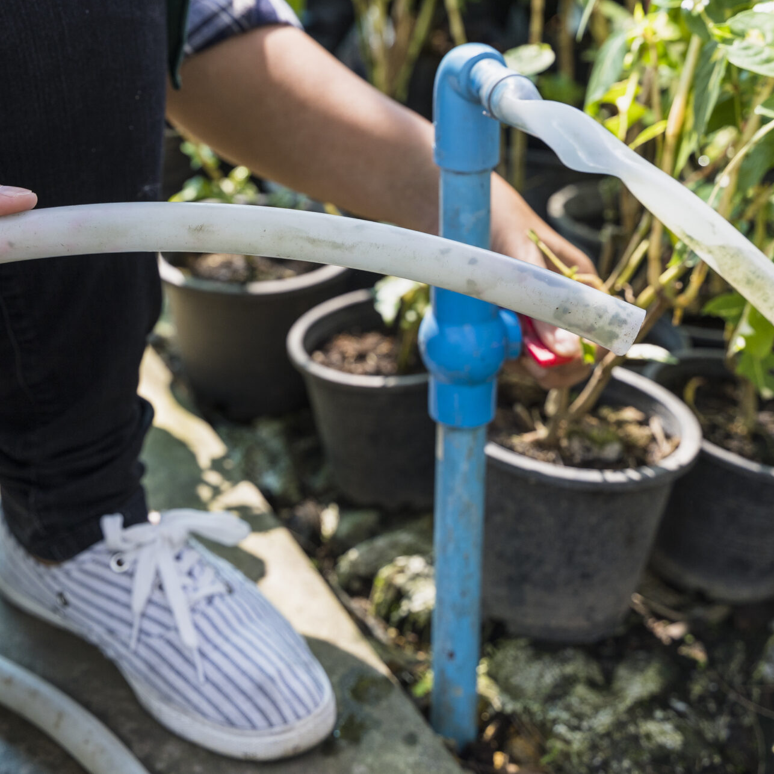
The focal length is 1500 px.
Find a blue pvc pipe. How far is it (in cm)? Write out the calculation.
Pixel: (463, 397)
Edges: (457, 742), (475, 46)
Size in the image = √((475 − 457)² + (742 − 46)²) = 696 px
Real size ≈ 40.7 cm
Distance from the camera = focal length × real size ÷ size in the image = 1500 × 40.7 ÷ 696 = 87.7 cm
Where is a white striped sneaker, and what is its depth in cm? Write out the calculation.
Pixel: (183, 631)
Edges: (1, 526), (331, 730)
Size in the image = √((331 − 1)² + (730 − 526)²) = 388 px
Real size ≈ 25.0 cm
Distance from the camera = focal length × real size ÷ size in the image = 1500 × 25.0 ÷ 388 = 96.6 cm
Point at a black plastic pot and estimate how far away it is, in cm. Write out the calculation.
Pixel: (579, 528)
Edges: (508, 626), (671, 395)
Size in the image = √((671 − 508)² + (626 − 395)²) = 283 px
Real size ≈ 20.7 cm
Distance from the camera = focal length × real size ÷ size in the image = 1500 × 20.7 ÷ 283 = 109.7 cm
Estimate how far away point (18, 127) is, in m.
0.85
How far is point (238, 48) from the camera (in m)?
0.97
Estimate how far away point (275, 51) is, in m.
0.97
